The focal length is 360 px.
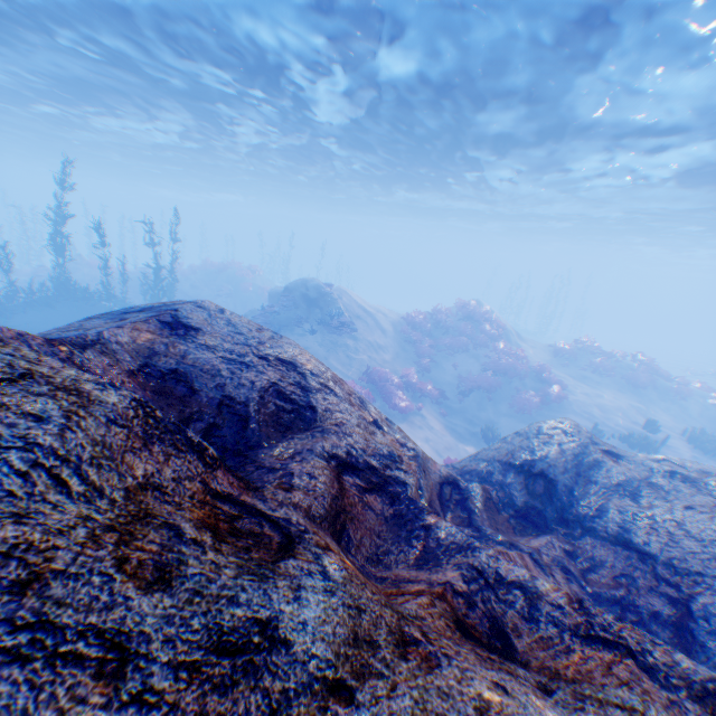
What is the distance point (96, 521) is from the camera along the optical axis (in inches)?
52.8

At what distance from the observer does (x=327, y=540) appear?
88.1 inches

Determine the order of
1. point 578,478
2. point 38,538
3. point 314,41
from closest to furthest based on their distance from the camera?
1. point 38,538
2. point 578,478
3. point 314,41

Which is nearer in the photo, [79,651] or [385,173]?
[79,651]

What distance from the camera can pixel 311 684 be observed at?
1.37m

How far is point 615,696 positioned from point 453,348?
1939cm

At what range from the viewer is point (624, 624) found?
2465 millimetres

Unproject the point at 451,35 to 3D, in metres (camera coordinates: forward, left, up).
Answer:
(10.41, -2.72, 9.38)

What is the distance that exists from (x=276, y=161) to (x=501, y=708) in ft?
106

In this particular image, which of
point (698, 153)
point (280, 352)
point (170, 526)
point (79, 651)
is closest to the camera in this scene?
point (79, 651)

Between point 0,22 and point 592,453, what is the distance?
23.4 metres

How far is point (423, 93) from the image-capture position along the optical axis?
1405cm

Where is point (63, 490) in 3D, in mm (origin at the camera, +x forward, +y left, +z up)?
(1348, 1110, -499)

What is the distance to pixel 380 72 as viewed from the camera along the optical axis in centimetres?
1293

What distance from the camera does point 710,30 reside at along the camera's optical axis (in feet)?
29.2

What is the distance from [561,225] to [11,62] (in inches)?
1731

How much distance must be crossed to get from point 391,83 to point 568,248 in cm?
5753

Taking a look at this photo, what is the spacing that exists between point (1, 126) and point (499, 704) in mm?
45546

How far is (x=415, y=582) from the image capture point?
2416mm

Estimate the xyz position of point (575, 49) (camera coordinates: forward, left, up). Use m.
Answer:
(10.29, -6.25, 8.86)

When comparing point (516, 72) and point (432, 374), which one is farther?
point (432, 374)

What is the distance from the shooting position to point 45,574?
1.12m

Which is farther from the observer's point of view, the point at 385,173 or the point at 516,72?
the point at 385,173
